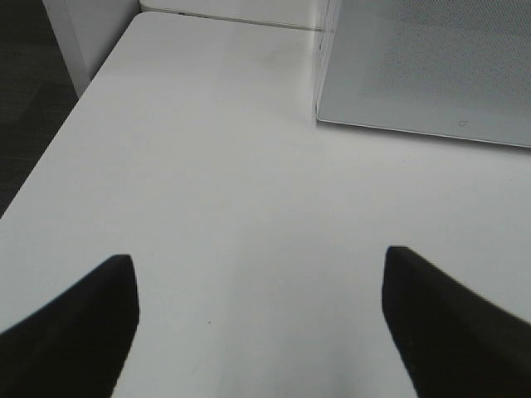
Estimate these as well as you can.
### Quick check: fingertips to the white microwave at [423, 67], along the approach axis, how far? (in inches) No need to be exact.
14

### wrist camera vertical offset from the gripper axis to the white microwave at [423, 67]
(in inches) No need to be exact. Use signs: + is up.
1

### Left or right of the claw is the white microwave at [423, 67]?
right

